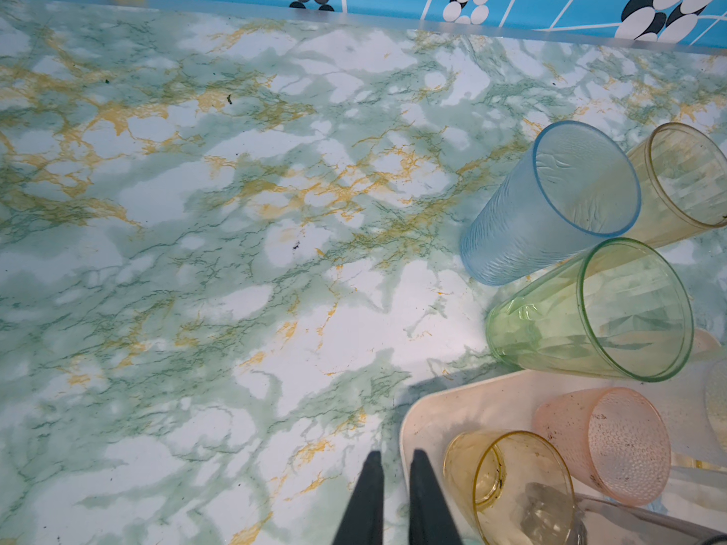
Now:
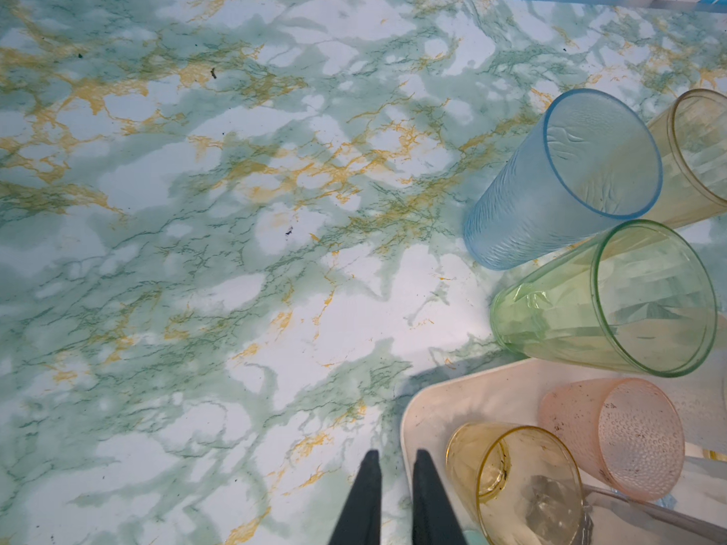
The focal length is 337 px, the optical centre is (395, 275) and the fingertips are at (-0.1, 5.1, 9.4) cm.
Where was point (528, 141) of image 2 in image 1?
[519, 166]
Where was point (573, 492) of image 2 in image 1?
[565, 497]
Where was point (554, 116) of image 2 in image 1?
[542, 144]
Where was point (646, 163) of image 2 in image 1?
[627, 187]
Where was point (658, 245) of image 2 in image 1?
[639, 262]
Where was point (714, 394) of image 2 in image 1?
[696, 403]
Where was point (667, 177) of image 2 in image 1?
[646, 200]
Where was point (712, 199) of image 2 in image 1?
[687, 220]
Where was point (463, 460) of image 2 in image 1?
[460, 465]
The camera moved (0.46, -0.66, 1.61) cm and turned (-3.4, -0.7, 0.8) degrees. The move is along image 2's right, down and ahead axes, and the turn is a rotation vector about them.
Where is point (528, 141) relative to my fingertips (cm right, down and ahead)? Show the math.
In image 1: (519, 166)
Lens distortion: small
With the camera's turn undone = (519, 166) rotated by (3.4, 0.7, -0.8) degrees = (525, 141)
Disparity in x = 525 − 528 = -3 px, too small to triangulate
Depth ≈ 21.5 cm
Right of the camera ≈ 8.5 cm
Down from the camera ≈ -7.9 cm
From the fingertips = (right, down, depth) − fingertips = (8.5, -7.9, 21.5) − (-0.1, 5.1, 9.4) = (8.6, -13.0, 12.1) cm
Would the fingertips close on that exact spot? no
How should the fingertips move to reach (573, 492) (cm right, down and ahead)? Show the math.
In image 1: (565, 497)
Lens distortion: small
With the camera's turn undone = (565, 497) rotated by (3.4, 0.7, -0.8) degrees = (567, 468)
Disparity in y = 468 − 492 = -24 px
Pixels from centre = 468 − 275 = 193 px
Depth = (focal length × move down − pixels from centre × move ahead) / disparity = (337 × (-0.66) − 193 × 1.61) / (-24) = (-222.42 − 310.73) / (-24) = -533.15 / (-24) = 22.2 cm
Right of the camera ≈ 11.7 cm
Down from the camera ≈ 13.5 cm
From the fingertips = (right, down, depth) − fingertips = (11.7, 13.5, 22.2) − (-0.1, 5.1, 9.4) = (11.8, 8.4, 12.8) cm
Would the fingertips close on that exact spot? no
